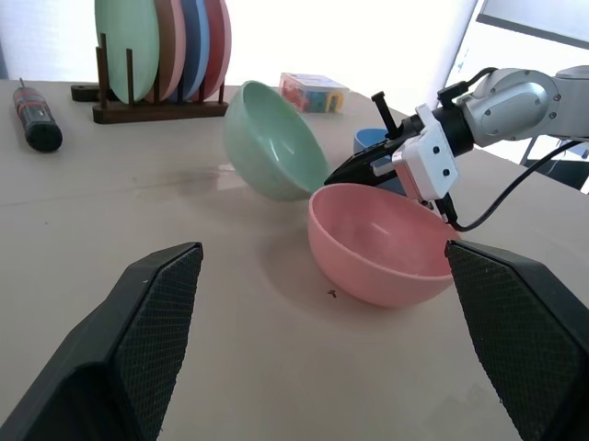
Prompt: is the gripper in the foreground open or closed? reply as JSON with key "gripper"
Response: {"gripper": "open"}

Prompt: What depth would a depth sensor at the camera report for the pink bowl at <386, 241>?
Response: 34.8 cm

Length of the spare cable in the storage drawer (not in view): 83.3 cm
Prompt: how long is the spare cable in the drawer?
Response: 83.3 cm

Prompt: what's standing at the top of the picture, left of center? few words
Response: Colored plates in a dark rack

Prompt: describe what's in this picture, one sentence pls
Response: A wrist-camera view of a light tabletop with a pink bowl between the gripper fingers, a tilted green bowl behind it, another robot arm reaching in from the right, and a rack of colored plates at the back.

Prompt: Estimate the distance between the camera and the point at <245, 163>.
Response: 31.6 cm

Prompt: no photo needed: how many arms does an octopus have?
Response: Eight arms

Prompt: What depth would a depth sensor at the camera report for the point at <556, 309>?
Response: 6.4 cm

